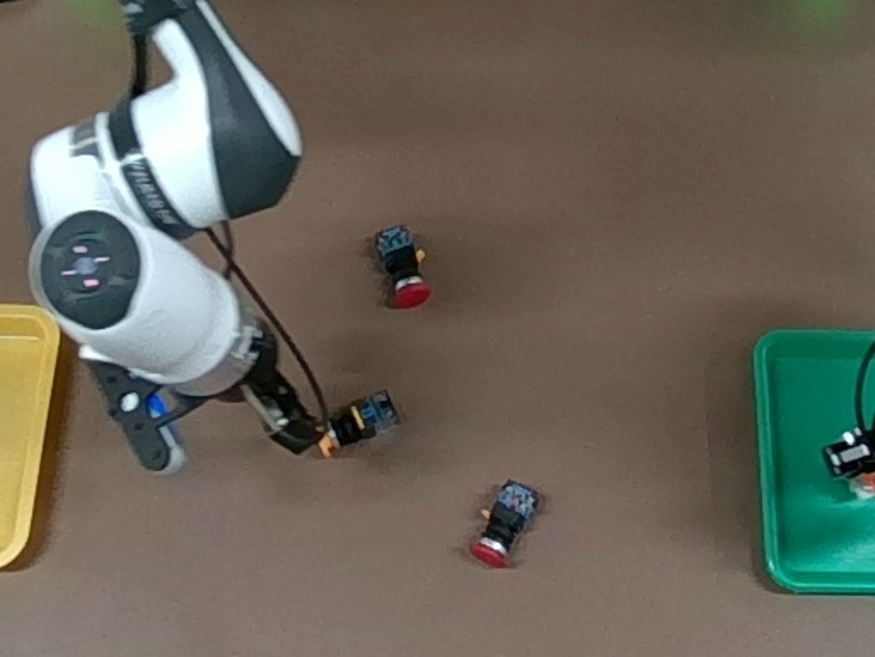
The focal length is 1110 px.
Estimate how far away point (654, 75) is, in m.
1.233
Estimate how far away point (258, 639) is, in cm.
103.0
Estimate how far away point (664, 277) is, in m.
1.147
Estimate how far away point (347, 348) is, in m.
1.128
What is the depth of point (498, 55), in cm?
123.6
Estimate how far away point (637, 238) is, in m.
1.161
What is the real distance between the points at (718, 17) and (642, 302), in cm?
36.5
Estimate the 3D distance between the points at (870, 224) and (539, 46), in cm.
40.3
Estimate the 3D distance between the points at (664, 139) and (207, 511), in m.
0.617
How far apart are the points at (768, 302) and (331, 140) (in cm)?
49.3
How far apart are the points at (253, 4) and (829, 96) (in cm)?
65.4
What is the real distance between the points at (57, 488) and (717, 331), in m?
0.674
